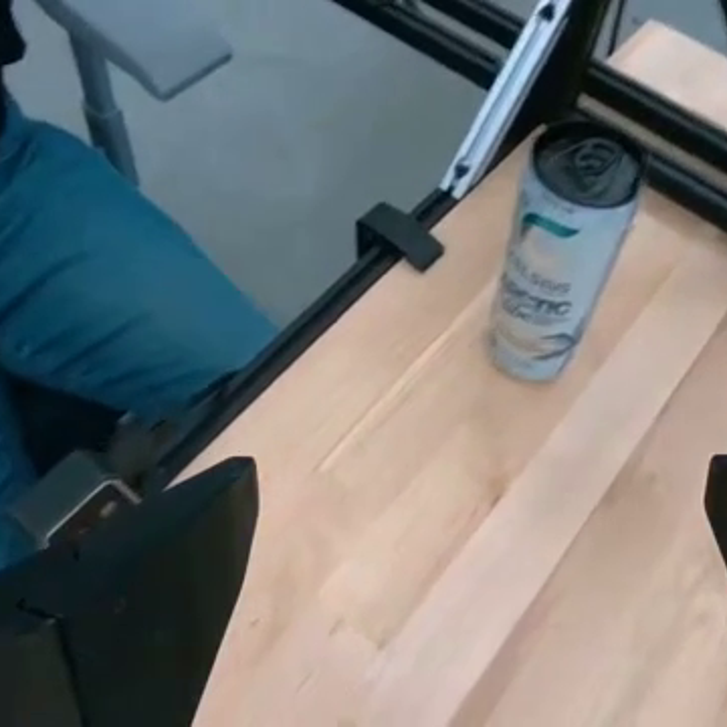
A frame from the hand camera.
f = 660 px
The canned beverage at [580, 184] - right of the hand or not? Answer yes or no.
yes
Determine the axial distance between the fingertips and the canned beverage. In cm, please. Digits only.
19.7
For alignment with the canned beverage, how much vertical motion in the tool frame does the gripper need, in cm? Digits only. Use signs: + is down.
-3.1
